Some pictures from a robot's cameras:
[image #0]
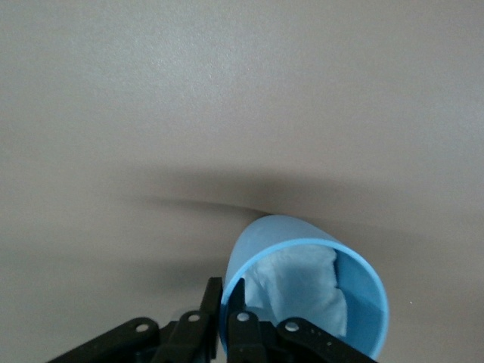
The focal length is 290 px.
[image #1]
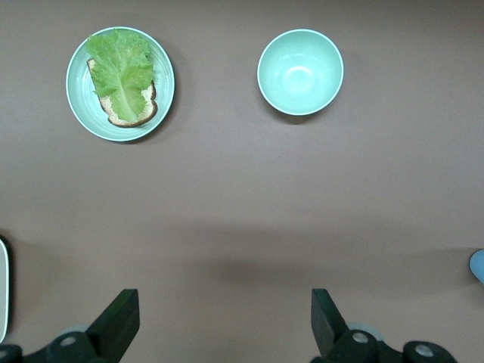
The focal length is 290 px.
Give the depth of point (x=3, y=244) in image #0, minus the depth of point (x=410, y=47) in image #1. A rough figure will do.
-268 mm
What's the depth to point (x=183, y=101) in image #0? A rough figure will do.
212 mm
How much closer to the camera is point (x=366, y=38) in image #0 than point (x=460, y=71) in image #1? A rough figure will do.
282 mm
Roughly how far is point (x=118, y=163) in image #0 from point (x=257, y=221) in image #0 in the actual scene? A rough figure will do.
113 mm
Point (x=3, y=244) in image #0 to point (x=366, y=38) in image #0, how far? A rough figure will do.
316 mm
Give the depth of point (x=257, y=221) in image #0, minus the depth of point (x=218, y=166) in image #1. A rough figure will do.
-309 mm
